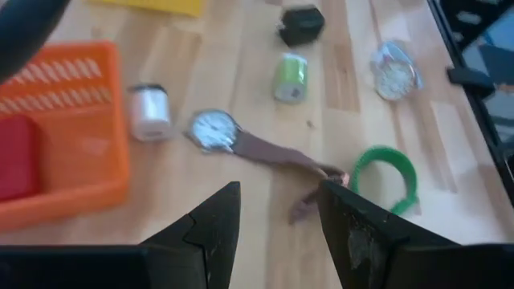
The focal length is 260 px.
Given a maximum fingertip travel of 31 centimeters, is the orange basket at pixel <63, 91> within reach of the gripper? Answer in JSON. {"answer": true}
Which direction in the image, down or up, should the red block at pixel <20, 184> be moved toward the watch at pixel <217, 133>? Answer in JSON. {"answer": "up"}
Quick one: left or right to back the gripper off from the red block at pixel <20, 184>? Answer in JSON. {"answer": "right"}
